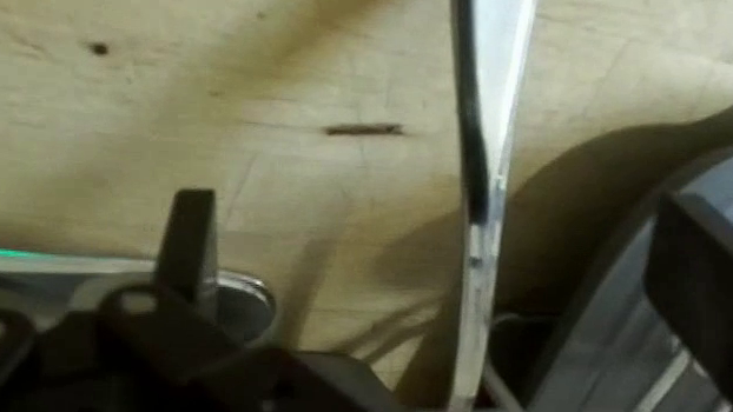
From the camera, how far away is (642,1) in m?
0.211

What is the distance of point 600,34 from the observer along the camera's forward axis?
212mm

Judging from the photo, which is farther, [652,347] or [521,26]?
[652,347]

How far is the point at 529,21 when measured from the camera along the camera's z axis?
0.189m

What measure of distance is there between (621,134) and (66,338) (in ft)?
0.550

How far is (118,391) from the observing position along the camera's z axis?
113mm

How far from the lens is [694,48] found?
228mm

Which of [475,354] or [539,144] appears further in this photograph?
[539,144]

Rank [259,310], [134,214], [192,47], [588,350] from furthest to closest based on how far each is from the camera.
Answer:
[588,350], [259,310], [134,214], [192,47]

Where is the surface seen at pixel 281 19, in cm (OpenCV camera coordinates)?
(-1.7, -3.8, 17.4)

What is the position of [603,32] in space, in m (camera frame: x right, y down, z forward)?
(0.056, -0.042, 0.212)

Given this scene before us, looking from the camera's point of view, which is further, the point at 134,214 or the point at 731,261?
the point at 134,214

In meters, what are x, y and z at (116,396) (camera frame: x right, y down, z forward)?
(-0.033, 0.025, 0.113)

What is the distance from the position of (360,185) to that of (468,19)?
2.09 inches

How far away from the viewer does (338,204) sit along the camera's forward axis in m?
0.213

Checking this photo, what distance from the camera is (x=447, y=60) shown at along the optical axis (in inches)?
7.82

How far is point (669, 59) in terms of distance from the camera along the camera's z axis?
0.227 m

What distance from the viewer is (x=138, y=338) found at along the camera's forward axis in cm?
10.8

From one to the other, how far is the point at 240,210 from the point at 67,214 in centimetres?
4.0

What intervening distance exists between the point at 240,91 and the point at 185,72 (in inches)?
0.53

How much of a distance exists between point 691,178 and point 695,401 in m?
0.099

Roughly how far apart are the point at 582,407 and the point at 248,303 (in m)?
0.107

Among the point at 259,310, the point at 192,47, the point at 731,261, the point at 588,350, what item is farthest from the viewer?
the point at 588,350
